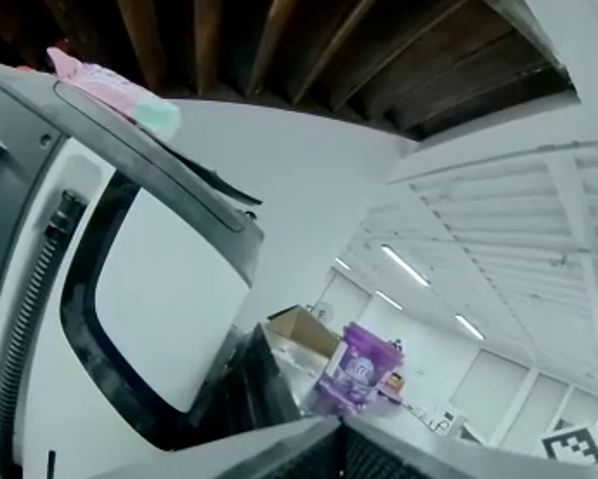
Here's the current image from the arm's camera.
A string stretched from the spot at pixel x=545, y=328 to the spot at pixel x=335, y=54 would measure 15.2 ft.
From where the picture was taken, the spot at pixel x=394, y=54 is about 3.5 ft away.
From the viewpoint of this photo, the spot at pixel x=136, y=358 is 1.1 ft away.
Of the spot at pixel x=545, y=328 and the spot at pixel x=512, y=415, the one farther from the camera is the spot at pixel x=512, y=415.
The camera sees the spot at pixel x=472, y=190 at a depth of 6.9 ft.
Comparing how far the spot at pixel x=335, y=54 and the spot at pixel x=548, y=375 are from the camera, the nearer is the spot at pixel x=335, y=54.
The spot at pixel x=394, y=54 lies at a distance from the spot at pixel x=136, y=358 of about 4.7 ft.
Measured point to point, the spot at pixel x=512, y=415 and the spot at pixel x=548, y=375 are 3.8 ft apart.
